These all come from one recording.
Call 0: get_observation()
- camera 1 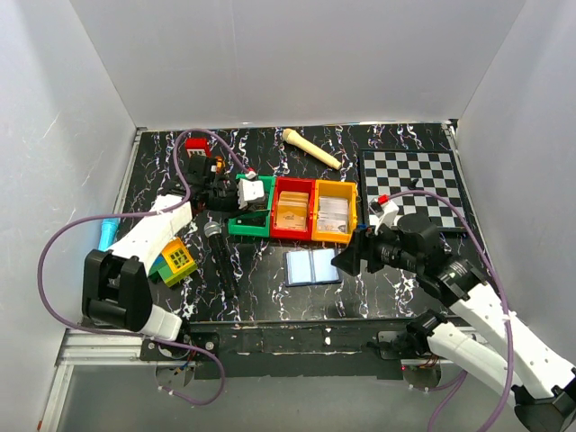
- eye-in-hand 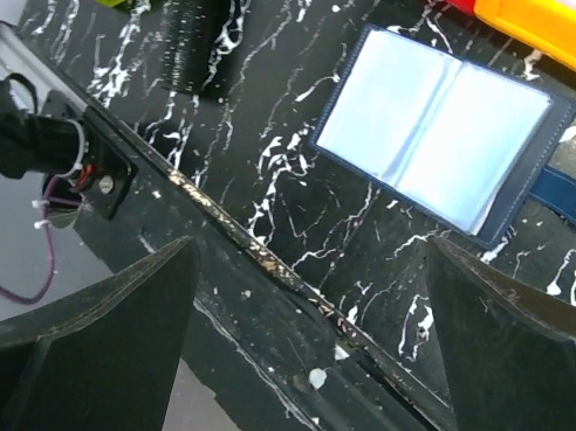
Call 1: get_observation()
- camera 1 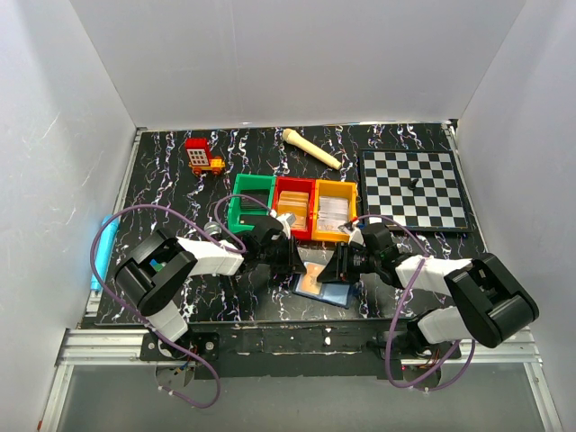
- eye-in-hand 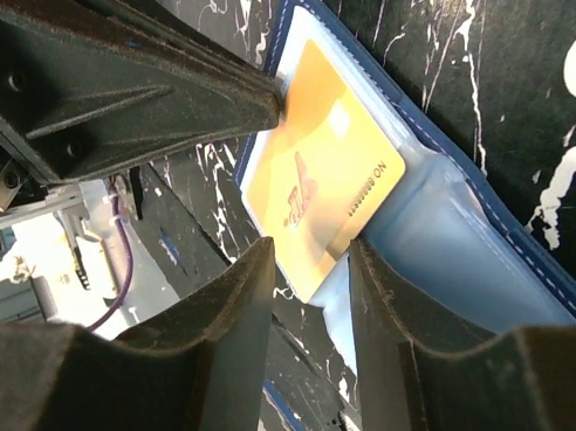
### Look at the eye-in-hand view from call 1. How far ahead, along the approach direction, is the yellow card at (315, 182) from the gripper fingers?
Approx. 1.9 cm.

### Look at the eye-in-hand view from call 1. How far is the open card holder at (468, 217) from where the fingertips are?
Approximately 5.6 cm.

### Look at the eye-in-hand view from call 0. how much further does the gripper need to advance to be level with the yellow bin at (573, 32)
About 13.5 cm.

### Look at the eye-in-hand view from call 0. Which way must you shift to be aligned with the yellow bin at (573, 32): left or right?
Right, as far as I can tell.

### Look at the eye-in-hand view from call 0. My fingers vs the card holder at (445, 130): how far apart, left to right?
Just about 8.7 cm right.

